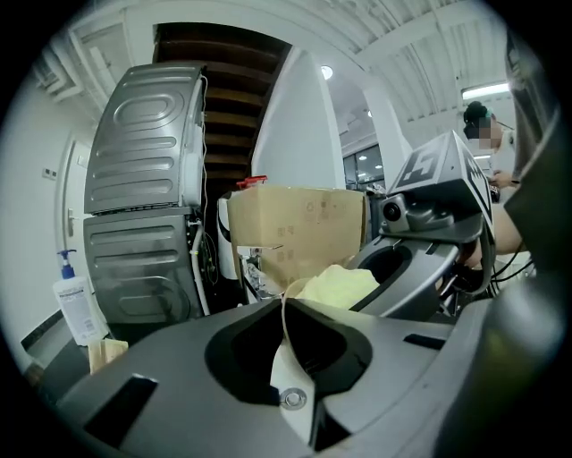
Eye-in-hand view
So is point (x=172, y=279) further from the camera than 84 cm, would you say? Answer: No
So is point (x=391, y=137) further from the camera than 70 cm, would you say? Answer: Yes
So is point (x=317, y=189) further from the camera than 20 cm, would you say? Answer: Yes
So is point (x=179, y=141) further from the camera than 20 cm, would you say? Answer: Yes
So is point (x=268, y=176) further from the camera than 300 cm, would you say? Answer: No
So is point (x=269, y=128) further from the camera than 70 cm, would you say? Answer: Yes
